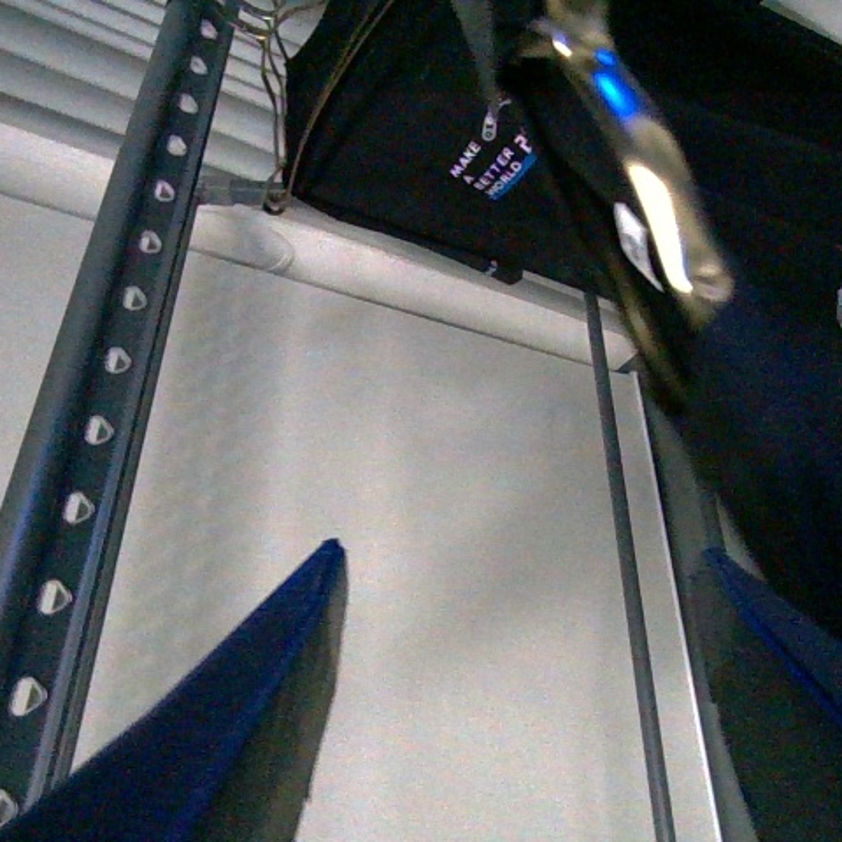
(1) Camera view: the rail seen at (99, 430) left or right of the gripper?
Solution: left
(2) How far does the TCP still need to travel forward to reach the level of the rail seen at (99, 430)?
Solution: 31.6 cm
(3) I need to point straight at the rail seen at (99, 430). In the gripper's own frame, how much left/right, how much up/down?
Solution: left by 23.7 cm, down by 16.1 cm
